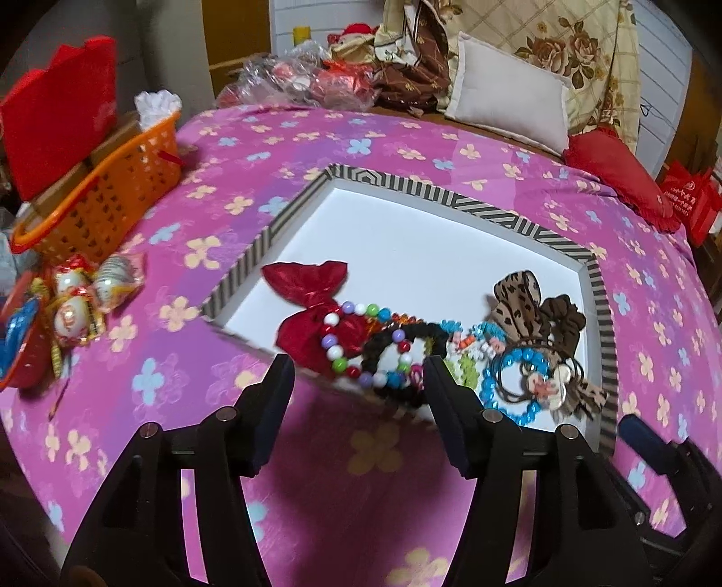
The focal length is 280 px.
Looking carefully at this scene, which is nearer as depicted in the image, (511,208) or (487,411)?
(487,411)

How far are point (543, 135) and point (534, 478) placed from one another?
85.4 centimetres

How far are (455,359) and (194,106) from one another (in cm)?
153.3

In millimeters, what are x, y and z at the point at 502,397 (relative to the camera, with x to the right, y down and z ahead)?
(110, 77, 180)

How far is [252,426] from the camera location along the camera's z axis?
7.4 cm

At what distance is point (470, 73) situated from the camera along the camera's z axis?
0.600 m

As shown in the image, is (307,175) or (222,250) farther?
(307,175)

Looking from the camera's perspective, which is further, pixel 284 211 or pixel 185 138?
pixel 185 138

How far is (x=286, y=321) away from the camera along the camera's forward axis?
0.577ft

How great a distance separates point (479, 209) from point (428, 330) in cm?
16.1

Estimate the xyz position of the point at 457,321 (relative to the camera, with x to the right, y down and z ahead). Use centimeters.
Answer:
(8.3, 2.2, 22.1)

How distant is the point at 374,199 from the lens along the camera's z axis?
313 millimetres

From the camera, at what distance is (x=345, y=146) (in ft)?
1.366

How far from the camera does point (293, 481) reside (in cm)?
14.9

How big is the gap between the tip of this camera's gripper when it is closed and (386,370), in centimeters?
6.6

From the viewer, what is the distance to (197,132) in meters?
0.447

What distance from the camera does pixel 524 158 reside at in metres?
0.431

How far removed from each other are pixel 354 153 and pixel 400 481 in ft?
1.390

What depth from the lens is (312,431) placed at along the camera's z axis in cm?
17.1

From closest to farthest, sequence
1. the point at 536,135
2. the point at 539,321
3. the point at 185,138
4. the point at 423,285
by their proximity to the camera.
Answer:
1. the point at 539,321
2. the point at 423,285
3. the point at 185,138
4. the point at 536,135

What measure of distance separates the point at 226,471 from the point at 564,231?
44.4 centimetres

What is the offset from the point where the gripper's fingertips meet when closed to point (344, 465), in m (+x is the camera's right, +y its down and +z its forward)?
(-0.008, 0.076, 0.027)

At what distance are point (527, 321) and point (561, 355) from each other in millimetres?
43

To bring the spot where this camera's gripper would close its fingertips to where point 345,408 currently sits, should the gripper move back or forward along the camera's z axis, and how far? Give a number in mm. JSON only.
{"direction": "forward", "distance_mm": 52}

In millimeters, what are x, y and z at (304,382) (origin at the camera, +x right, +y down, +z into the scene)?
(-38, 63, 192)

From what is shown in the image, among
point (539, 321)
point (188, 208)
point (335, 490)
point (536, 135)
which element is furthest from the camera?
point (536, 135)

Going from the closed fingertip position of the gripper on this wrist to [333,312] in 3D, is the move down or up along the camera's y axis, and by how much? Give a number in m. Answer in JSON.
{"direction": "up", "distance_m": 0.022}
